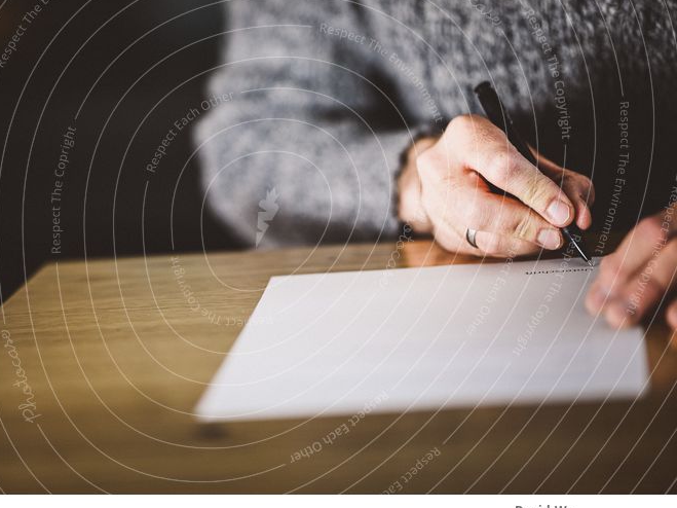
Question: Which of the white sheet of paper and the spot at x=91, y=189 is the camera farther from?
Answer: the spot at x=91, y=189

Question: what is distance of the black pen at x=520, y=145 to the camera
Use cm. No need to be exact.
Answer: 68 centimetres

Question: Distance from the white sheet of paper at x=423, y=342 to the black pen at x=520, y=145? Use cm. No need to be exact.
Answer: 14 centimetres

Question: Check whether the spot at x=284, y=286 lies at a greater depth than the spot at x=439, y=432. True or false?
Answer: true

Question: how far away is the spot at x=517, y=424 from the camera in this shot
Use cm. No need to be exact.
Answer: 57 centimetres

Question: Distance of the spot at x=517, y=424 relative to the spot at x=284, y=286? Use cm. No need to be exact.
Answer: 17 centimetres

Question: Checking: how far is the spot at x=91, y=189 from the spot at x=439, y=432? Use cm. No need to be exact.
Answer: 27 centimetres

